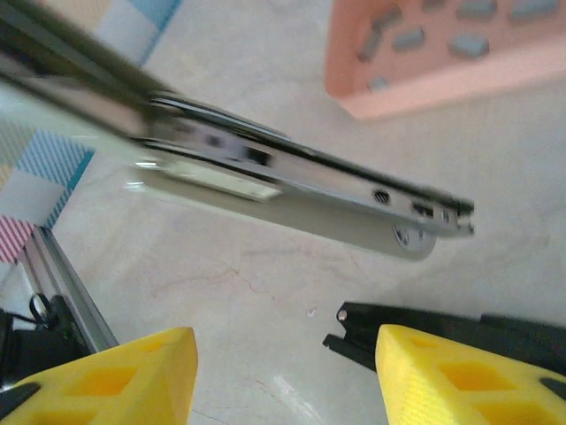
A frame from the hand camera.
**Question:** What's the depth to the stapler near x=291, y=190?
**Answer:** About 12.5 centimetres

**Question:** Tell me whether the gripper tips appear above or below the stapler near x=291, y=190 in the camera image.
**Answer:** Below

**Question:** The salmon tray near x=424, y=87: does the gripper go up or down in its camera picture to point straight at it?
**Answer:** Up

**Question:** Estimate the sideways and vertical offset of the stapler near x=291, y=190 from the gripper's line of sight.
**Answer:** 0.3 centimetres to the right and 2.4 centimetres up

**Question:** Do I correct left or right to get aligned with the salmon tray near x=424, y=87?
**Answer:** Right

